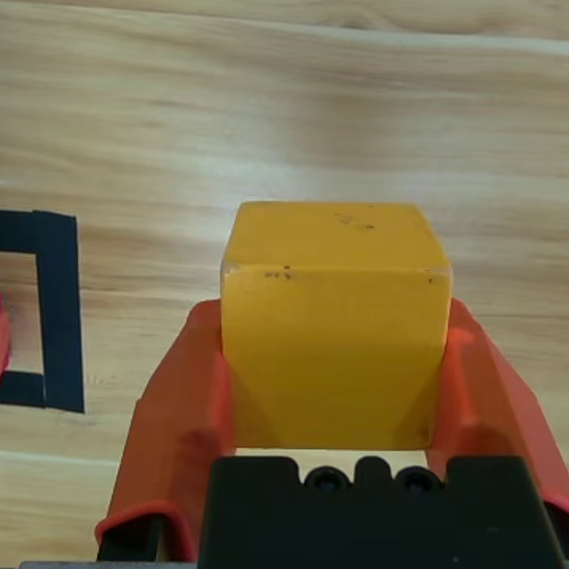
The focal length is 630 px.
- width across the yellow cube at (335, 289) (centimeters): 4.1
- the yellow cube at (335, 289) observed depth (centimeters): 11.1
